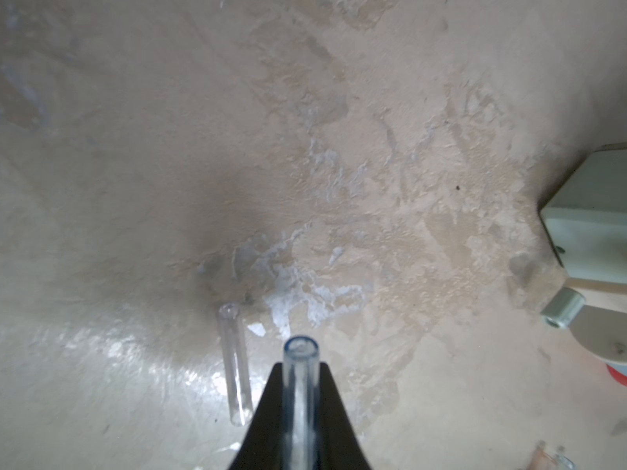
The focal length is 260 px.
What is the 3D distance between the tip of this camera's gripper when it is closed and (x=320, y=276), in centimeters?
3.9

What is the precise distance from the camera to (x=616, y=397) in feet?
0.71

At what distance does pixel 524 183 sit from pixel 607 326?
95 mm

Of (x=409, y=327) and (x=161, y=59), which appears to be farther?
(x=409, y=327)

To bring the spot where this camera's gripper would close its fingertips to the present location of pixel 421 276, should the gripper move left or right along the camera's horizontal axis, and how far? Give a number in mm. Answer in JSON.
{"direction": "right", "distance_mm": 59}

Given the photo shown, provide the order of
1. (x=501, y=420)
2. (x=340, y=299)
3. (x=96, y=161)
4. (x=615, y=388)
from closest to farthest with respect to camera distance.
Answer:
(x=96, y=161) → (x=340, y=299) → (x=501, y=420) → (x=615, y=388)

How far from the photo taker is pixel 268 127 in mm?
103

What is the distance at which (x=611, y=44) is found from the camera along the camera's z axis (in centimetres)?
15.9

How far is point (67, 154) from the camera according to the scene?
3.29 inches

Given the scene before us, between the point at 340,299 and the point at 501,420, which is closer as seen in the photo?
the point at 340,299

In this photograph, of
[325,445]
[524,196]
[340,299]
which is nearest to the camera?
[325,445]

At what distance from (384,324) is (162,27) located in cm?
14.7

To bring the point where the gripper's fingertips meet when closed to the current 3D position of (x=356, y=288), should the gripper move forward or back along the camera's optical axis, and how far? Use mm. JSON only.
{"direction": "forward", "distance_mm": 30}

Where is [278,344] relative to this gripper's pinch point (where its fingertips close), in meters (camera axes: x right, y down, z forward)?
(-0.012, -0.003, 0.021)

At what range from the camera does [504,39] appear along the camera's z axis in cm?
13.4

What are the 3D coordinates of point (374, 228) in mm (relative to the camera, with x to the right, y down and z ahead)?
(28, -3, 125)

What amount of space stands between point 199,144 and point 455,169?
4.75 inches

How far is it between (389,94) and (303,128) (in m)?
0.04

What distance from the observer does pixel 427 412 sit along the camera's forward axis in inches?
6.01

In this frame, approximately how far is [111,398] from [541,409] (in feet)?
0.83

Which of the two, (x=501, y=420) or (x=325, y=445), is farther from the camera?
(x=501, y=420)

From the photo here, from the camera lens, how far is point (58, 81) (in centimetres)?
8.0

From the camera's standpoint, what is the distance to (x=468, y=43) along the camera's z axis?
0.417 feet

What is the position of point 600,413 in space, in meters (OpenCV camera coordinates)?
(0.218, 0.127, 0.212)

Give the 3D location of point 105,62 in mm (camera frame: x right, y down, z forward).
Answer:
(-69, -54, 83)

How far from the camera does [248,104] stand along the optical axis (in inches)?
3.91

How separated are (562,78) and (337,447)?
8.04 inches
